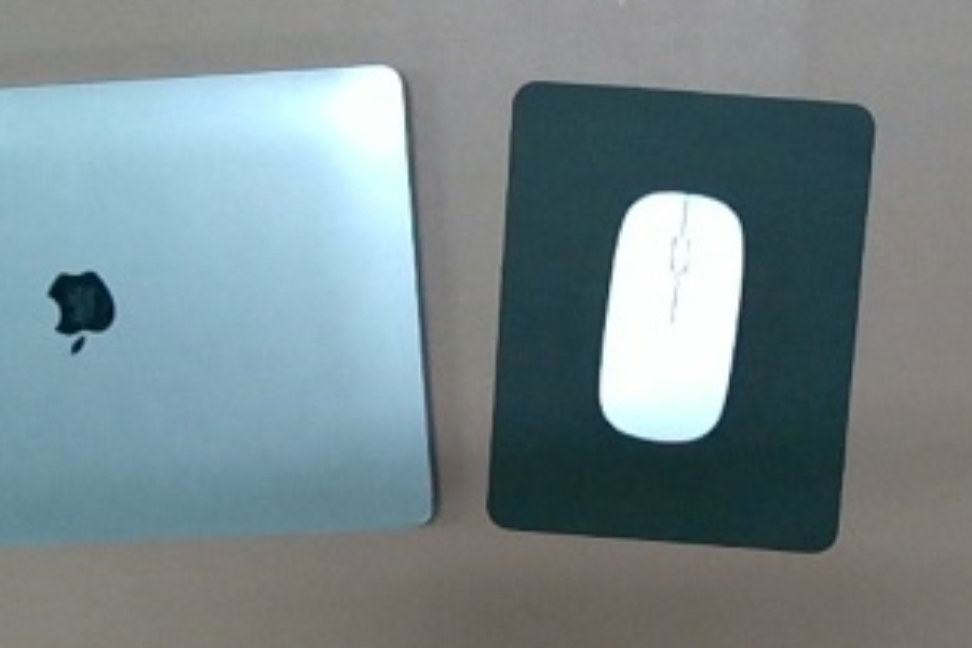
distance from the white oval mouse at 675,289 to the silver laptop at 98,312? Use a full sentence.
The real-world distance between the white oval mouse at 675,289 and the silver laptop at 98,312 is approximately 0.261m.
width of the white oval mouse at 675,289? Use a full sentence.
To grasp the white oval mouse at 675,289, the gripper must open about 0.060m.
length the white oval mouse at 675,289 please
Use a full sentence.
The overall length of the white oval mouse at 675,289 works out to 0.115m.
